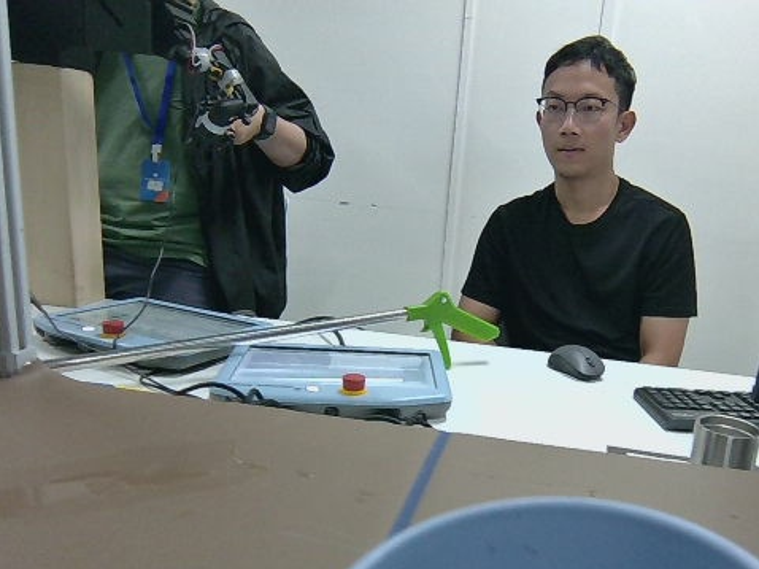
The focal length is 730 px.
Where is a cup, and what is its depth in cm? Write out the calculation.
Location: (726, 441)
Edges: (695, 437), (758, 445)
Size in pixels = √((758 − 695)² + (445 − 437)²) = 64 px
Physical size ≈ 5.3 cm
Distance = focal length × physical size ÷ size in pixels = 730 × 5.3 ÷ 64 = 60.5 cm
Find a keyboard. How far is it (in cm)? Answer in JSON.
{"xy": [674, 406], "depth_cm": 102.3}
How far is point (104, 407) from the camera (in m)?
0.601
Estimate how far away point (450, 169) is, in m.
2.434
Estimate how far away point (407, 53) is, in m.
2.349
